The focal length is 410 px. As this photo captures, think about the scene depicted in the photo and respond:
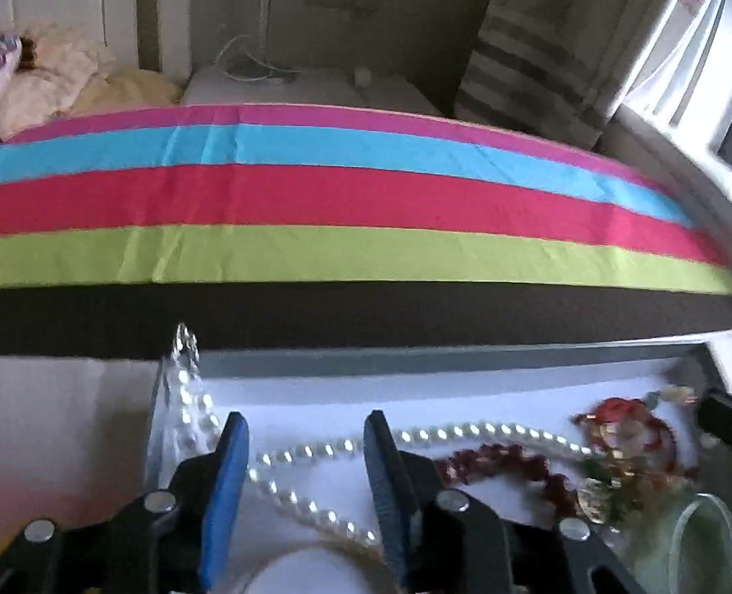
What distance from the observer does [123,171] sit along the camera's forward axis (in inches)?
9.31

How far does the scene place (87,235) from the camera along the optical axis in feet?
0.626

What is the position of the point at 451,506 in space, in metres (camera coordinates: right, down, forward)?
(0.019, 0.042, 0.075)

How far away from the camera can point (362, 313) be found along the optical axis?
0.628 feet

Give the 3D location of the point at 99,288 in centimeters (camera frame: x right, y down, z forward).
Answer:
(-12.7, -0.6, 16.9)

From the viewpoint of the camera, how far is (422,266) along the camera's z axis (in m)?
0.223

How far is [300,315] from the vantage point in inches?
7.22

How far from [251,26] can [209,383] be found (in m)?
0.914

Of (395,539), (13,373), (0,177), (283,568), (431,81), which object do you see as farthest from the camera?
(431,81)

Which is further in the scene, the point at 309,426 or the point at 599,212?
the point at 599,212

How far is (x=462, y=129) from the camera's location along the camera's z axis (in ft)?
1.237

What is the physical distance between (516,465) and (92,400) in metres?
0.172

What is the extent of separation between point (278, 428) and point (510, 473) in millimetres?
94

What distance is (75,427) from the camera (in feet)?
0.405

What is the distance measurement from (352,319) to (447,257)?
3.03 inches

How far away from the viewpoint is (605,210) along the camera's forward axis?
0.340m

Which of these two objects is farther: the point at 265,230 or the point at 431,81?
the point at 431,81
